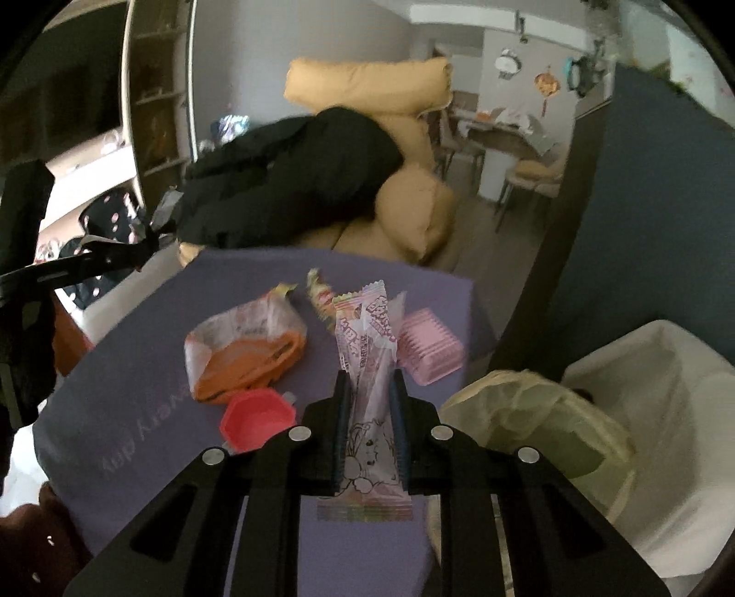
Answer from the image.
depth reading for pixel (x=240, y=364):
262 millimeters
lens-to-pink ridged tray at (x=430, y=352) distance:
282 millimeters
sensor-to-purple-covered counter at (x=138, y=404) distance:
244 millimeters
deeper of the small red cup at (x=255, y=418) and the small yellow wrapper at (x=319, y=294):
the small yellow wrapper
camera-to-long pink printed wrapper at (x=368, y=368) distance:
132 millimeters
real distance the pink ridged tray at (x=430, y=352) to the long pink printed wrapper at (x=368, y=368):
163 millimeters
